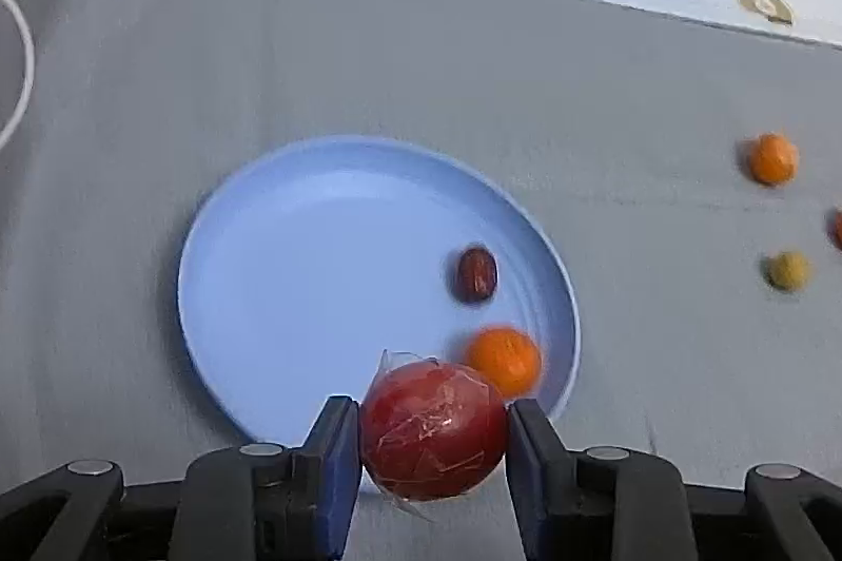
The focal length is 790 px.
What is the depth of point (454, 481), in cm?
12.9
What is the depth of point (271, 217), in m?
0.396
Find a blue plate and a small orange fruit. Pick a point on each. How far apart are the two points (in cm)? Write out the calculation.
Blue plate: at (304, 263), depth ≈ 39.0 cm
Small orange fruit: at (506, 358), depth ≈ 36.5 cm
Gap across the image ≈ 10.8 cm
Depth gap = 39.0 − 36.5 = 2.5 cm
Straight-line distance = √(gap across the image² + depth gap²) = √(10.8² + 2.5²) = 11.1 cm
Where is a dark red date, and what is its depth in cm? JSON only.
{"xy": [477, 273], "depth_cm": 39.9}
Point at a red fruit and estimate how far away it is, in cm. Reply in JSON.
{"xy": [432, 442], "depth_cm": 12.9}
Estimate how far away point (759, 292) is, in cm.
46.3
